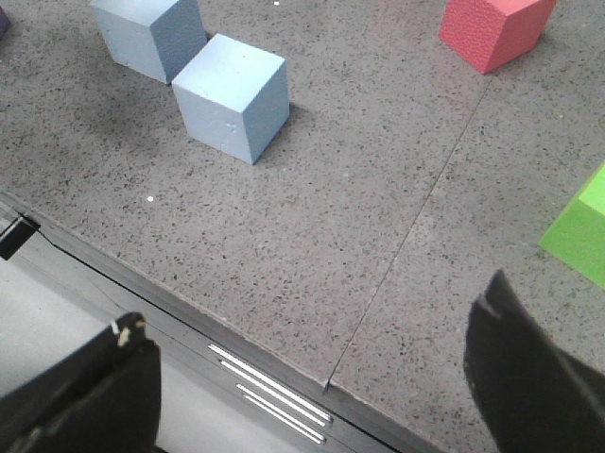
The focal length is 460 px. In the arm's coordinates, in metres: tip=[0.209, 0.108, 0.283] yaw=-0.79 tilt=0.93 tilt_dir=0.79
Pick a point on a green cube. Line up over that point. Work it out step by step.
Green cube: pixel (574, 238)
Spot straight below the gripper: (319, 440)
Offset right in the picture ≈ 0.164 m
Offset up in the picture ≈ 0.110 m
Picture right, in the arm's axes = (cos(yaw), sin(yaw)) = (cos(-0.79), sin(-0.79)) = (0.704, -0.710)
Picture up, in the arm's axes = (-sin(yaw), cos(yaw)) = (0.710, 0.704)
Move = offset right · picture right + offset up · picture up = 0.164 · (0.704, -0.710) + 0.110 · (0.710, 0.704) = (0.194, -0.039) m
Goal = tip + move = (0.209, 0.108) + (0.194, -0.039) = (0.403, 0.069) m
Length of the move = √(0.194² + (-0.039)²) = 0.198 m
Lined up to begin with (within 0.02 m)? 0.198 ≥ 0.02, so no
